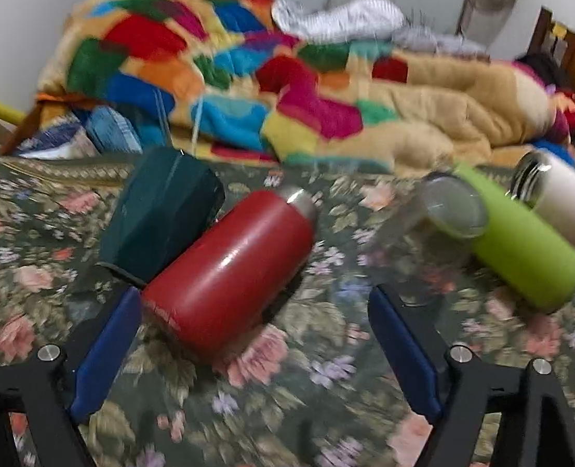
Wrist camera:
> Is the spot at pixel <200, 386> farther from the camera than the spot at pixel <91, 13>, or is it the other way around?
the spot at pixel <91, 13>
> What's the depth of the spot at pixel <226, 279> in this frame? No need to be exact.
17cm
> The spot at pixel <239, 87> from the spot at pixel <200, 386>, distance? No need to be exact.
56cm
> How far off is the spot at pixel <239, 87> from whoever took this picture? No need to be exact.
59cm
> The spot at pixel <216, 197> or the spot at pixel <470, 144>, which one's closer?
the spot at pixel <216, 197>
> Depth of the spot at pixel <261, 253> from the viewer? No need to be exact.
19cm
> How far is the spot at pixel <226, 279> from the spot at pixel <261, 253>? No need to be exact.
3cm
